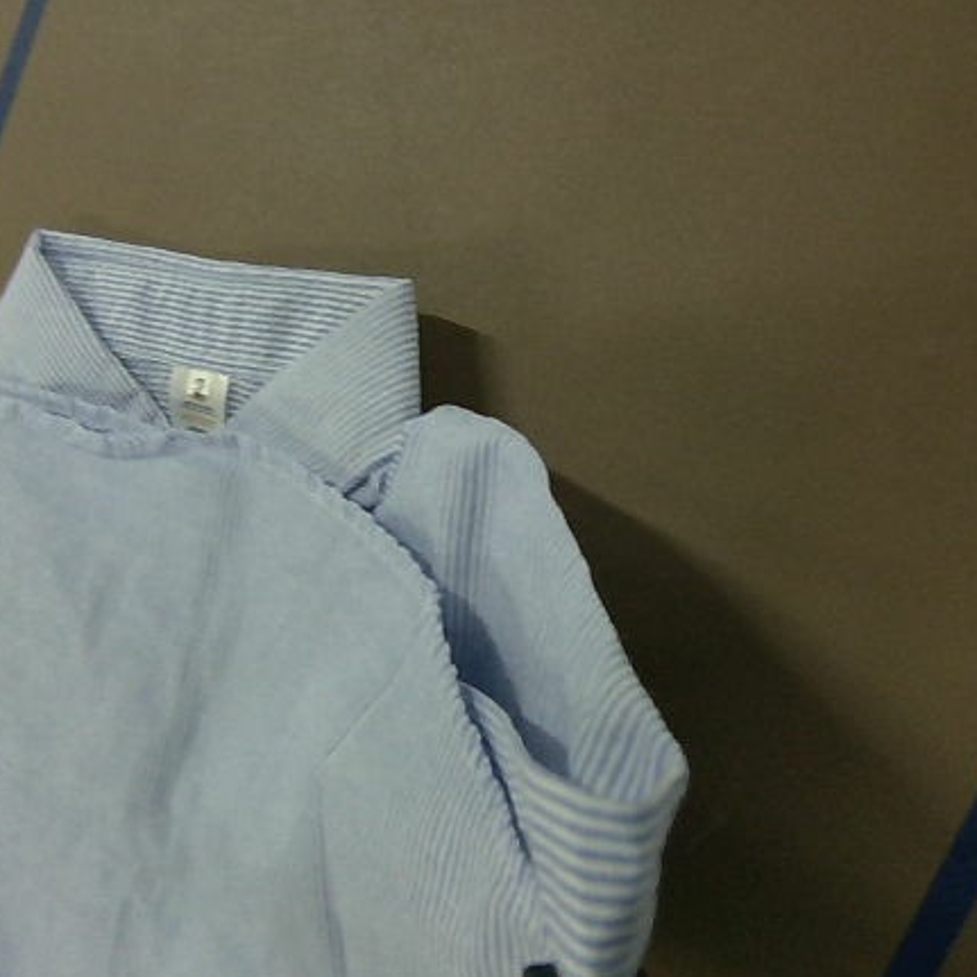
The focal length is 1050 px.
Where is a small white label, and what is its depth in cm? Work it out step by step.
Location: (198, 391)
Edges: (192, 430), (201, 369)
Size in pixels = sqrt((201 - 192)**2 + (430 - 369)**2) = 62 px
Actual size ~ 1.9 cm
Distance = focal length * actual size / size in pixels = 1050 * 1.9 / 62 = 32.2 cm
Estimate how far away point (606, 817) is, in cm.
16.3
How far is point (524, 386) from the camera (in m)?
0.30
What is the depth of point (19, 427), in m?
0.33
